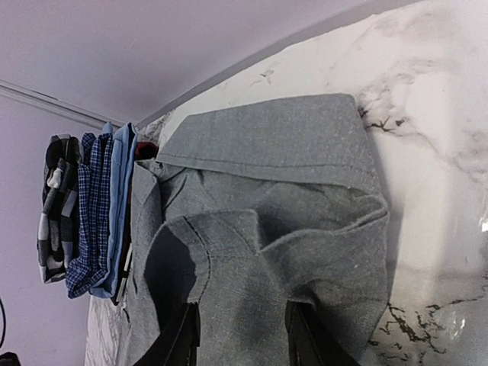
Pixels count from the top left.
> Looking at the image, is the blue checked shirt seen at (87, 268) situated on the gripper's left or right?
left
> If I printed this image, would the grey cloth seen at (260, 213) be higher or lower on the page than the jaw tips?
higher
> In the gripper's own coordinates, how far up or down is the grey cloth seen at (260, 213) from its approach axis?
2.3 centimetres up
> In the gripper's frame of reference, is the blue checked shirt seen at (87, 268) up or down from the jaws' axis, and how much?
12.6 centimetres down
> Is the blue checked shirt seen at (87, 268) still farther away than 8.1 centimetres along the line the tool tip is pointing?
yes
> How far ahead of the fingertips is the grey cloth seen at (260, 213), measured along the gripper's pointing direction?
3.8 centimetres
